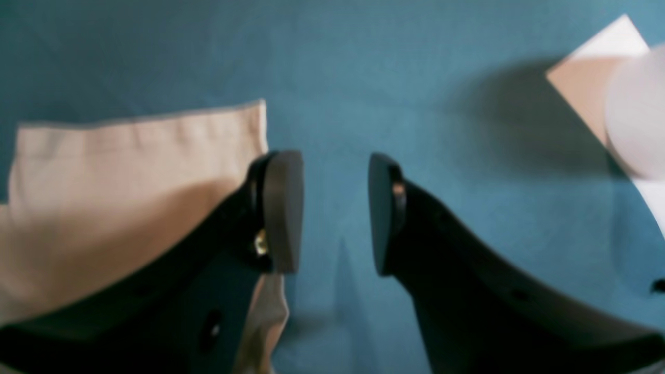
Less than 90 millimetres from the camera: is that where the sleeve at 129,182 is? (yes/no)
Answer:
No.
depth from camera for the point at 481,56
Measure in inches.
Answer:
Around 7.0 inches.
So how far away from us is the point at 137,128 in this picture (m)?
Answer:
Around 0.175 metres.
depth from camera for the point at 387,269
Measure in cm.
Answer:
Around 9.3 centimetres.
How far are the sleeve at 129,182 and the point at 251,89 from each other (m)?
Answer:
Around 0.094 metres.
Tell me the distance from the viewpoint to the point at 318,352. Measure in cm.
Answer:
Around 17.1 centimetres.
